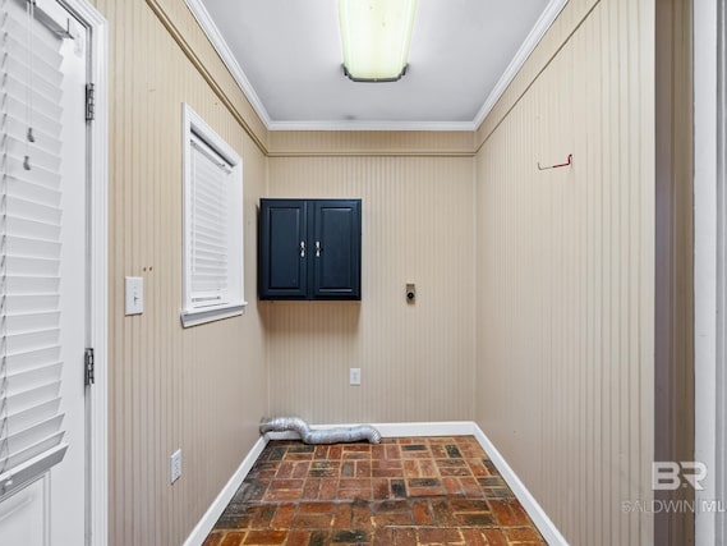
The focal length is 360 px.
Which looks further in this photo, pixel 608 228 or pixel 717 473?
pixel 608 228

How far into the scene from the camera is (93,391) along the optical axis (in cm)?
109

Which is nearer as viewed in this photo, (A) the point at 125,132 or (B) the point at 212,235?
(A) the point at 125,132

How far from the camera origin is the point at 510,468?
7.37 feet

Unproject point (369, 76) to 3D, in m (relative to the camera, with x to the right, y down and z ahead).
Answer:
(0.04, -1.21, 2.20)

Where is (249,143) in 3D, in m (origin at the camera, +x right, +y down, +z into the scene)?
(-0.82, -0.94, 2.62)

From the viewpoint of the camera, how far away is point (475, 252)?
2997 mm

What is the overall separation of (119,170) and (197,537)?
1703mm

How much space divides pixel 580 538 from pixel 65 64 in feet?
8.17

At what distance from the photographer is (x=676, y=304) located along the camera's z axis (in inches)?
42.6

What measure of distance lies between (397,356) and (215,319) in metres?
1.56

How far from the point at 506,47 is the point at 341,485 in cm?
279

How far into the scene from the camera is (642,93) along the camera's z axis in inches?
45.2

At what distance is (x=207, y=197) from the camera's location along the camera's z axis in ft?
6.87

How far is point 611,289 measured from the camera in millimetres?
1307

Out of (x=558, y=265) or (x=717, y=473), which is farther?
(x=558, y=265)

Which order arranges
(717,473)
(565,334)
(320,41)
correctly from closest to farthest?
(717,473), (565,334), (320,41)

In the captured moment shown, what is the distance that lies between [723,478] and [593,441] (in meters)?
0.45

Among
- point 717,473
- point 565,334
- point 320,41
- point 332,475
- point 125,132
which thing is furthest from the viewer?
point 332,475

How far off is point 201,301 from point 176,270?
1.39 feet

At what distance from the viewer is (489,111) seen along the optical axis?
2.64m

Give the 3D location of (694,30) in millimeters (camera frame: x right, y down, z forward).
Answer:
(991, -726, 1050)

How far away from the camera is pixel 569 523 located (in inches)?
62.4
